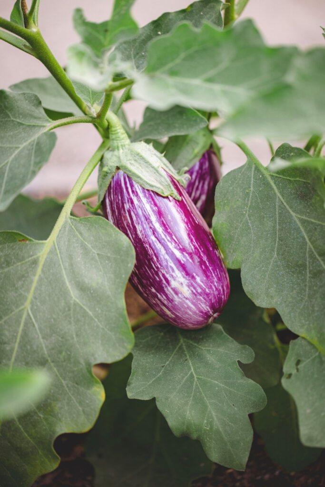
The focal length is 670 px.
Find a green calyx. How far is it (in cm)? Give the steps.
Position in the image: (139, 168)
Edges: (102, 160), (186, 179)
Size in the image = √((186 - 102)² + (179 - 160)²) = 86 px
Physical size ≈ 6.4 cm
Depth = focal length · physical size / size in the image = 670 · 6.4 / 86 = 49.9 cm
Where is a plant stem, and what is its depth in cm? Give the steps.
Position in the image: (55, 68)
Edges: (33, 34), (87, 114)
Size in the image = √((87 - 33)² + (114 - 34)²) = 97 px
Physical size ≈ 7.1 cm
Depth = focal length · physical size / size in the image = 670 · 7.1 / 97 = 49.0 cm
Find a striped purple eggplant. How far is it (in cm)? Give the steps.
Position in the image: (169, 252)
Edges: (120, 170), (210, 322)
Size in the image = √((210 - 120)² + (322 - 170)²) = 177 px
Physical size ≈ 12.8 cm
Depth = focal length · physical size / size in the image = 670 · 12.8 / 177 = 48.5 cm
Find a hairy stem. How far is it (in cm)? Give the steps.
Position in the image: (70, 121)
Edges: (47, 126), (94, 118)
Size in the image = √((94 - 47)² + (126 - 118)²) = 48 px
Physical size ≈ 3.6 cm
Depth = focal length · physical size / size in the image = 670 · 3.6 / 48 = 50.2 cm
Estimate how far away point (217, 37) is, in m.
0.364
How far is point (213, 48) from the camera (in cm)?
36.6
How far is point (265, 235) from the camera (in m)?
0.489
